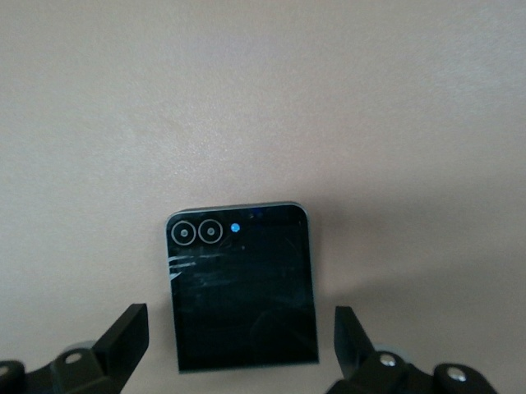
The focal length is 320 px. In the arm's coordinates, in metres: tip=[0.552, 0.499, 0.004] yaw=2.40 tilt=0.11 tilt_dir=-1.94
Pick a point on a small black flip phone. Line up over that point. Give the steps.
Small black flip phone: pixel (242, 287)
Spot straight below the gripper: (244, 313)
Gap right in the picture: about 0.000 m
Gap up in the picture: about 0.015 m
Picture right, in the arm's axes = (cos(yaw), sin(yaw)) = (cos(2.40), sin(2.40)) = (-0.737, 0.675)
Picture up, in the arm's axes = (-sin(yaw), cos(yaw)) = (-0.675, -0.737)
Move = gap right * picture right + gap up * picture up = 0.000 * (-0.737, 0.675) + 0.015 * (-0.675, -0.737) = (-0.010, -0.011) m
New position = tip + move = (0.552, 0.499) + (-0.010, -0.011) = (0.542, 0.488) m
Distance to move = sqrt((-0.010)^2 + (-0.011)^2) = 0.015 m
Lined up already (within 0.02 m)? 0.015 < 0.02, so yes
